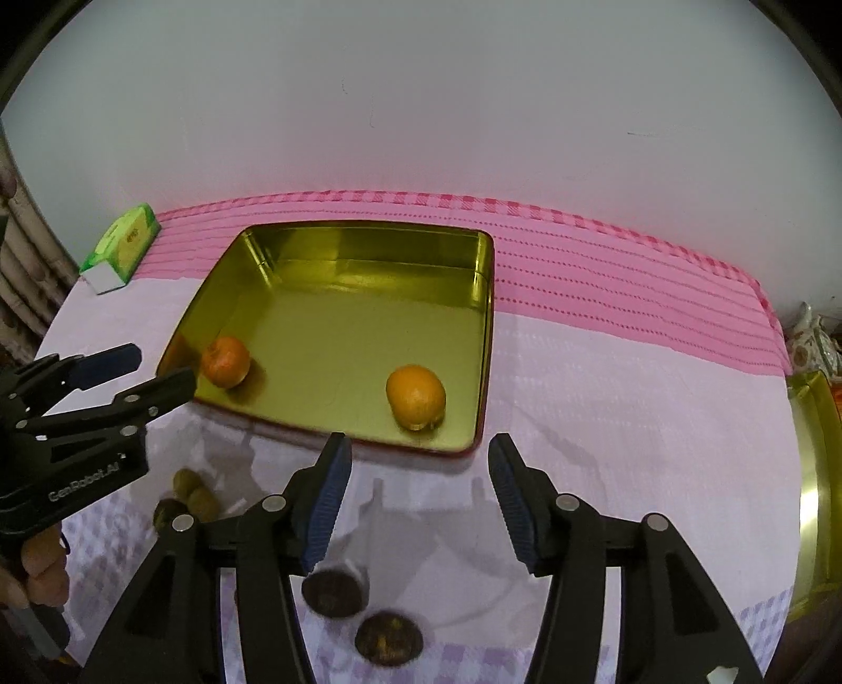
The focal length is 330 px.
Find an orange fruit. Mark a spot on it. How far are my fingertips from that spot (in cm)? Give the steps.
Where the fingertips would meet: at (421, 447), depth ≈ 12.9 cm
Orange fruit: at (413, 388), depth ≈ 19.0 cm
Forward = object depth - fingertip depth = 19.0 - 12.9 = 6.1 cm
Right of the fingertips ≈ -0.4 cm
Down from the fingertips ≈ -1.8 cm
Distance = √(forward² + right² + down²) = √(6.1² + (-0.4)² + (-1.8)²) = 6.4 cm
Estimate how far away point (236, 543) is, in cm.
6.3
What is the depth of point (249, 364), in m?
0.23
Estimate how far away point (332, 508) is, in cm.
8.7
